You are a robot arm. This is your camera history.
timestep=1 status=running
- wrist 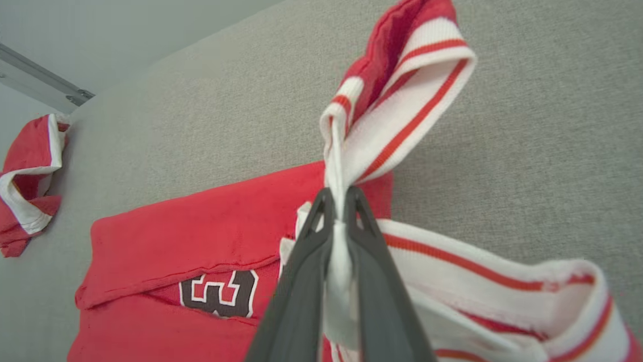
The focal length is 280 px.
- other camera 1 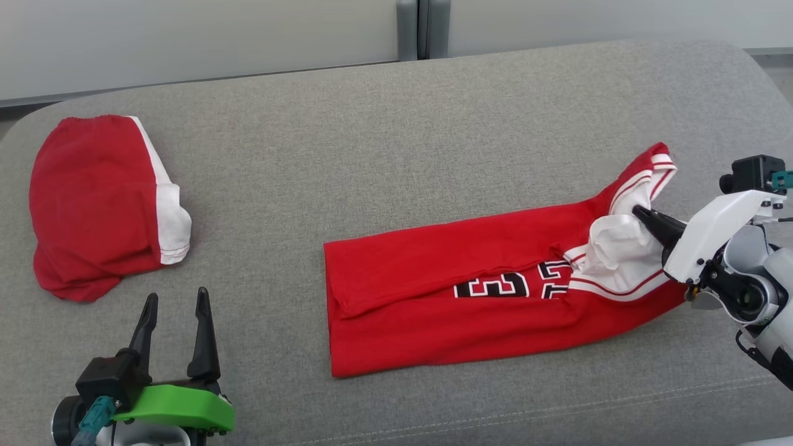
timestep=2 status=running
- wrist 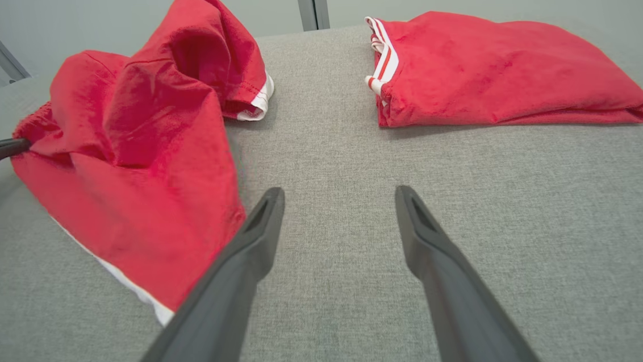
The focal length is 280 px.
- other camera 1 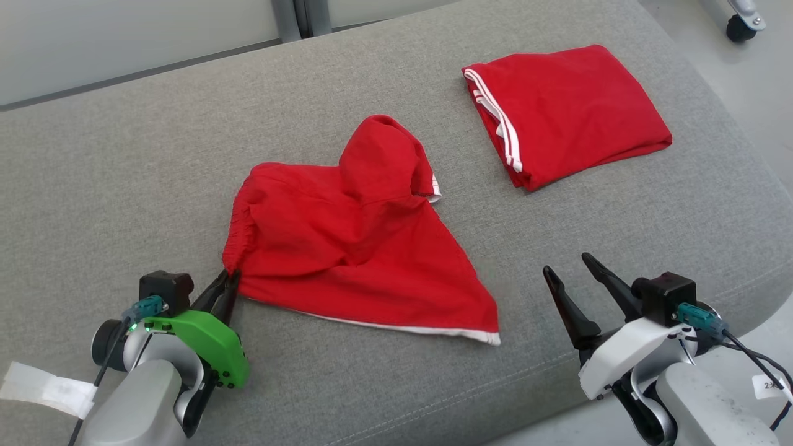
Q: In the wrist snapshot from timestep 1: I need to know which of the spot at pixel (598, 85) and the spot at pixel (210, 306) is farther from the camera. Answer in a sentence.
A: The spot at pixel (210, 306) is the more distant one.
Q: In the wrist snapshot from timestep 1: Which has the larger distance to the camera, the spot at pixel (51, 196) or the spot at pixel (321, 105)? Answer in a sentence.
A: That would be the spot at pixel (51, 196).
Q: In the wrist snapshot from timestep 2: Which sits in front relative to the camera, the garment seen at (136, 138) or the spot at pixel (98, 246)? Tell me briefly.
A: The spot at pixel (98, 246), by the look of it.
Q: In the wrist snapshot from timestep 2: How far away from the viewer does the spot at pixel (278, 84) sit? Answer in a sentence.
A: It's 30.4cm away.
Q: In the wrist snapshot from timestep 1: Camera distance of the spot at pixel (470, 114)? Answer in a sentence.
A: I'd say 19.1cm.
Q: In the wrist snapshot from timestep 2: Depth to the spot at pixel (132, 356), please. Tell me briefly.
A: Around 17.0cm.
